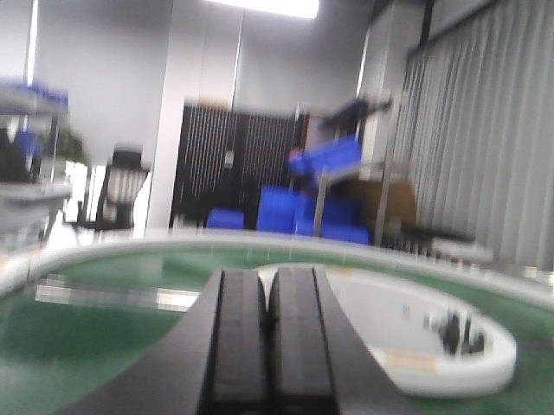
Query: Could you tell me how far apart point (245,348) and point (108,296) really are?
Result: about 895 mm
Query: What's the depth of point (245,348) in this frame?
Result: about 89 mm
Query: What's the 3D distance point (111,245) to point (256,316)?
Result: about 1288 mm
